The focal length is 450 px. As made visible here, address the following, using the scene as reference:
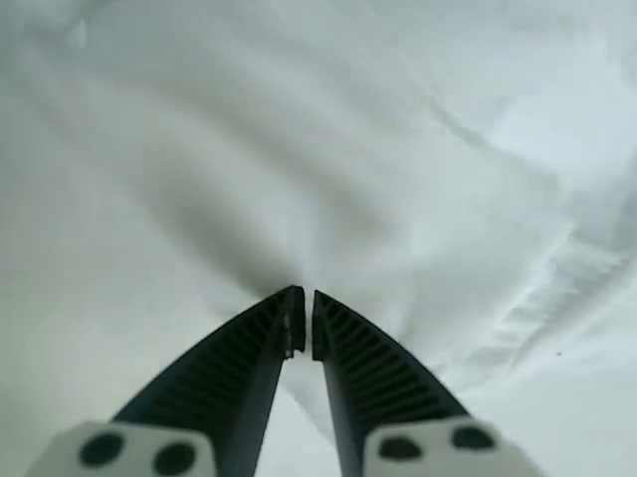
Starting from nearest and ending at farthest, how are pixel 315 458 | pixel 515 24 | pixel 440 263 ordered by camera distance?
pixel 515 24 → pixel 440 263 → pixel 315 458

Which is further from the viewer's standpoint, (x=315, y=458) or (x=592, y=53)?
(x=315, y=458)

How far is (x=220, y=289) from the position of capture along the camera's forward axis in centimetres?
14.2

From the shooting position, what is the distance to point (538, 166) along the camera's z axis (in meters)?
0.129

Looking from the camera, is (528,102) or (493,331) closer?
(528,102)

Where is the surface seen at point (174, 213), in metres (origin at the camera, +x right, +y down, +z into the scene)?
(-0.045, -0.008, 0.132)

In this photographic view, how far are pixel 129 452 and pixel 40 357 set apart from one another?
0.327 feet

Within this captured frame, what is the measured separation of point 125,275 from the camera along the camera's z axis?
139 millimetres

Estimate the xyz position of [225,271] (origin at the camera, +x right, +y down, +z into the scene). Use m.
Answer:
(-0.032, 0.010, 0.140)

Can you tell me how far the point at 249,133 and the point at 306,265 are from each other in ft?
0.142

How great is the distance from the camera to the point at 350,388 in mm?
92

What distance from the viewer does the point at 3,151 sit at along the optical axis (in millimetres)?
123

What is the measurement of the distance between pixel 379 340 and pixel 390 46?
74 millimetres

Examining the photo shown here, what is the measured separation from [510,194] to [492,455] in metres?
0.082

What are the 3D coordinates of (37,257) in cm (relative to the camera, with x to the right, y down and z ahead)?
(-8.8, 0.6, 13.5)

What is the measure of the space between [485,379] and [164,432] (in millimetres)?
118

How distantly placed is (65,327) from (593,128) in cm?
17.0

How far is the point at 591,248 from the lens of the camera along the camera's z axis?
140 millimetres

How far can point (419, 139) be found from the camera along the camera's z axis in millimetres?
125

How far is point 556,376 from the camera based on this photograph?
0.520 feet

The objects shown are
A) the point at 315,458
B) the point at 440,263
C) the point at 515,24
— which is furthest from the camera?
the point at 315,458

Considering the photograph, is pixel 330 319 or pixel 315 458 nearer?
pixel 330 319

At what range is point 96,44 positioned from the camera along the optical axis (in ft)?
0.371
